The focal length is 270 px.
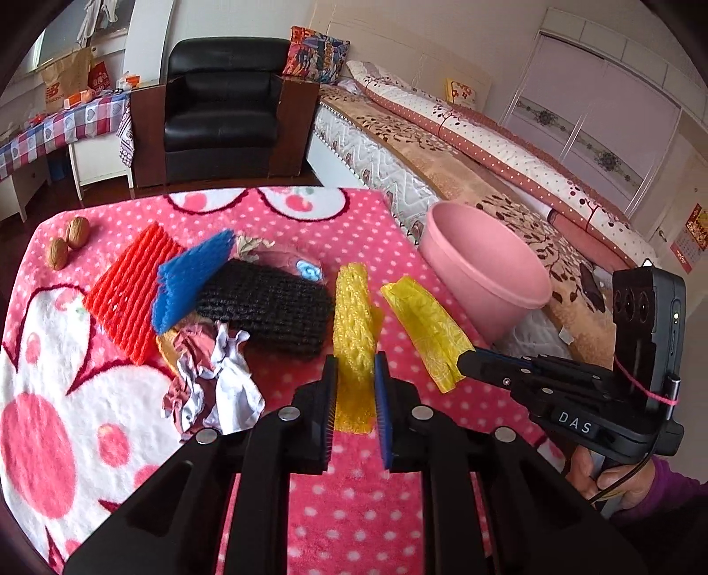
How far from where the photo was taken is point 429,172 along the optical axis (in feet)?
2.041

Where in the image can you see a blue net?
(190, 283)

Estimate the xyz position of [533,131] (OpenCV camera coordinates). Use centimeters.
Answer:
(188.5, -170.1, 205.1)

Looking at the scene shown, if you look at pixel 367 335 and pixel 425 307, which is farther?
pixel 425 307

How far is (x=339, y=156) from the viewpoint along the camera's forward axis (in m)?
1.024

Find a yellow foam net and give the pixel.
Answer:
(354, 327)

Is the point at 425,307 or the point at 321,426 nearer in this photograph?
the point at 321,426

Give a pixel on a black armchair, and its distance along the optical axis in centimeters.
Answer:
(221, 110), 98.0 centimeters

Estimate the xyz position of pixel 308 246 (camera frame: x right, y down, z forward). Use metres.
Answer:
(-0.051, -0.049, 0.290)

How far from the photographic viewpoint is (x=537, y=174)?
1.873ft

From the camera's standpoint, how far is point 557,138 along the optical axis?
5.999 ft

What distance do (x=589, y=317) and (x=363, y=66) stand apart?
1.651 meters

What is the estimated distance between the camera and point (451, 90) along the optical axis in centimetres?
167.5

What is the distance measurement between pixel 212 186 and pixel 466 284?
1.268 meters

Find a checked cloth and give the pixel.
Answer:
[57, 128]

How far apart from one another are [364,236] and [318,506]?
28.2cm

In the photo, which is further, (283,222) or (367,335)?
(283,222)

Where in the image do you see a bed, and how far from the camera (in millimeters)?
[464, 146], 760 millimeters

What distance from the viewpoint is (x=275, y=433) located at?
2.74 inches

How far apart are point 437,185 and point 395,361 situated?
51.4cm

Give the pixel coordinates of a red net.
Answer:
(128, 287)

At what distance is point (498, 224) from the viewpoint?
428 millimetres

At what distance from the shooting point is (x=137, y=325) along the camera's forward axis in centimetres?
14.4
